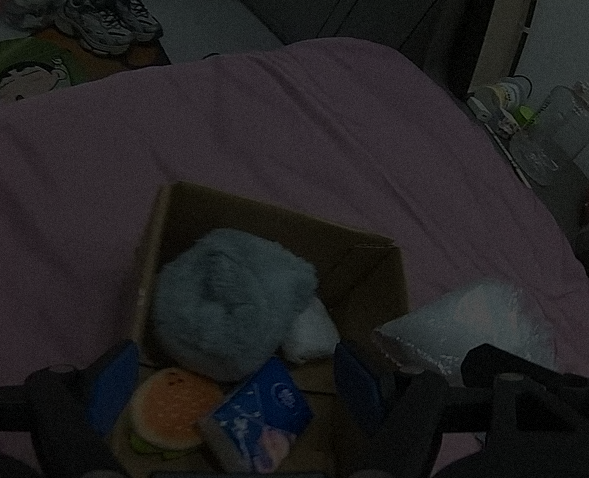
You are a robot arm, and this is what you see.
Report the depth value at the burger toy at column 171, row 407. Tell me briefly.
That's 23.2 cm.
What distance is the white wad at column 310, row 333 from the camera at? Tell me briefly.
Its depth is about 29.5 cm.
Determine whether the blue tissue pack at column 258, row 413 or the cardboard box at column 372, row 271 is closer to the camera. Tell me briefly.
Going with the blue tissue pack.
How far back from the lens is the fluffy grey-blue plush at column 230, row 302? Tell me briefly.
The depth is 23.9 cm.
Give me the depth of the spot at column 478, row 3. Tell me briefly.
About 71.8 cm.
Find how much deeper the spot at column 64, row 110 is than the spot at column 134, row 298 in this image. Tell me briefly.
12.5 cm behind.
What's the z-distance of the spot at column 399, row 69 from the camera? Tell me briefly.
Estimated at 65.7 cm.
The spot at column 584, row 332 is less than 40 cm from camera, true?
No.
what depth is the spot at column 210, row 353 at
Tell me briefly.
About 23.2 cm from the camera.
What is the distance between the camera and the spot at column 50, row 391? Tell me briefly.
Approximately 8.1 cm.
